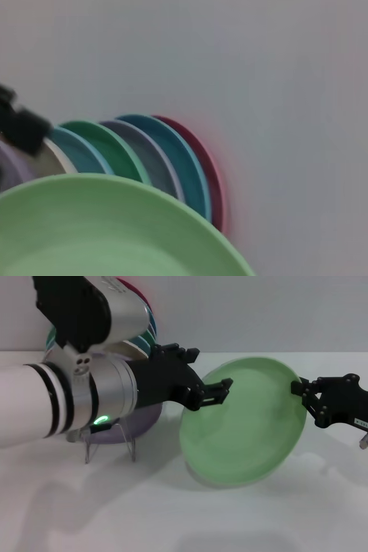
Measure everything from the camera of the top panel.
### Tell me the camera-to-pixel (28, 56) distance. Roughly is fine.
approximately 66 centimetres

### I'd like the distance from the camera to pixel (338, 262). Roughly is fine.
approximately 44 centimetres

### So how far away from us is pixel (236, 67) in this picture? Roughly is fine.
approximately 48 centimetres

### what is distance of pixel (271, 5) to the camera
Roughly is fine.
approximately 45 centimetres

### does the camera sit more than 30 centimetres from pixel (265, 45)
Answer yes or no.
yes

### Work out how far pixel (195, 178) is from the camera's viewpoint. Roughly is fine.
approximately 49 centimetres

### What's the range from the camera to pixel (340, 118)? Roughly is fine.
approximately 43 centimetres

